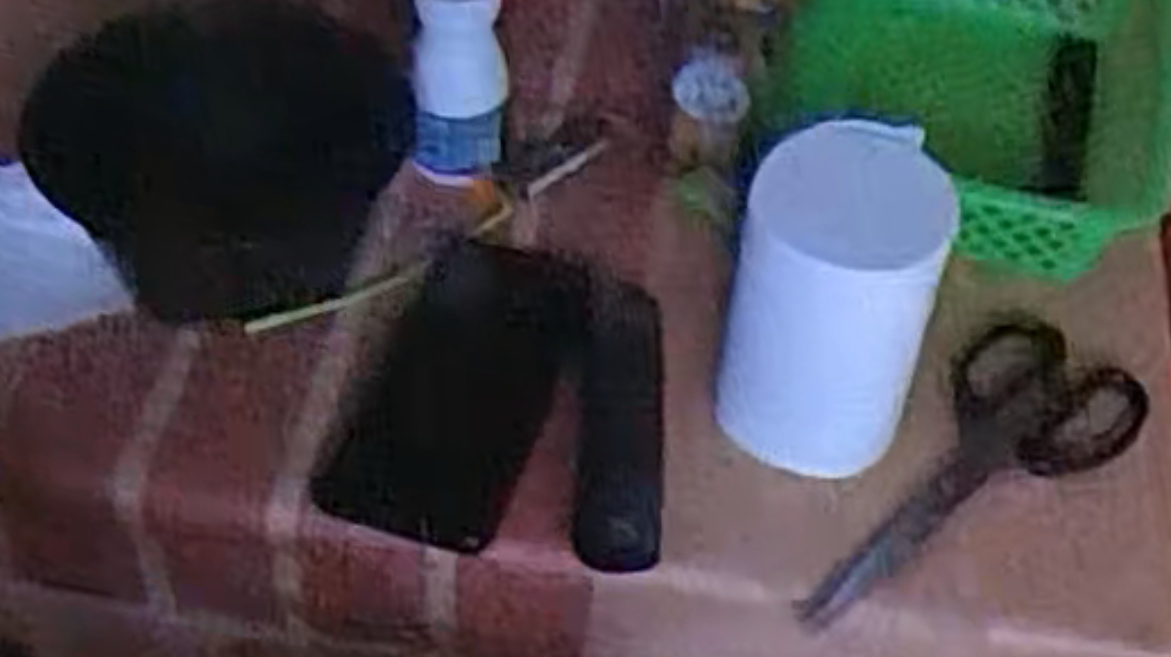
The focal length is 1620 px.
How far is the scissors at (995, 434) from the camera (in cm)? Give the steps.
Opposite edges: (796, 604), (1150, 398)
Physical size parallel to the image plane ≈ 17.4 cm
Apparent size = sqrt((1150 - 796)^2 + (604 - 398)^2) = 410 px
Distance = focal length * physical size / apparent size = 1620 * 17.4 / 410 = 68.8 cm
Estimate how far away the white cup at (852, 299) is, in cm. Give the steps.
Opposite edges: (873, 120), (795, 475)
Physical size parallel to the image plane ≈ 14.9 cm
Apparent size = sqrt((873 - 795)^2 + (475 - 120)^2) = 363 px
Distance = focal length * physical size / apparent size = 1620 * 14.9 / 363 = 66.5 cm
